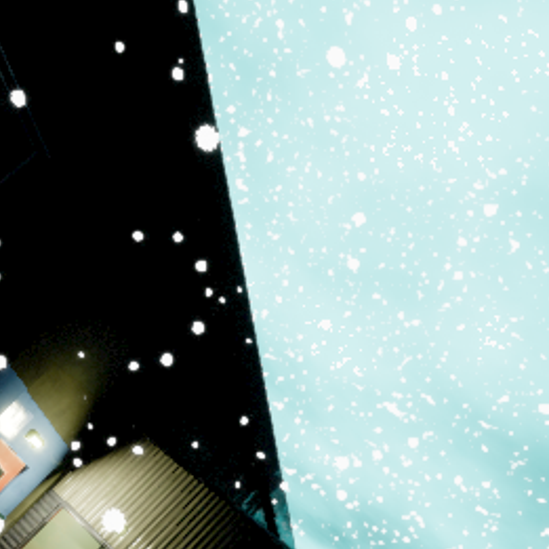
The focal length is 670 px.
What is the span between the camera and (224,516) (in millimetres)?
14035

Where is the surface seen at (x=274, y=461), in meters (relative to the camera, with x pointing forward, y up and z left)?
(23.45, -6.62, -0.03)

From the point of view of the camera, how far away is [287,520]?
2762 centimetres

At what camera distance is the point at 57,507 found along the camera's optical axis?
14495 mm

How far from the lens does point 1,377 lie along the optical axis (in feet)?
39.9

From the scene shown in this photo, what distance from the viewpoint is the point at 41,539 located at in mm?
14059

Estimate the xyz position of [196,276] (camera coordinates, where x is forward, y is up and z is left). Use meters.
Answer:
(16.28, -0.11, 1.88)

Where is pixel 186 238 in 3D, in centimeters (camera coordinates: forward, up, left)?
(1501, 70, 196)

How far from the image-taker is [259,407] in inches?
806

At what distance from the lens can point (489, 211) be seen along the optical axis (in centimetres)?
806

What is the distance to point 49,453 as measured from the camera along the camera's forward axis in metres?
14.5

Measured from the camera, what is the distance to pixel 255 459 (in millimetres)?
22986
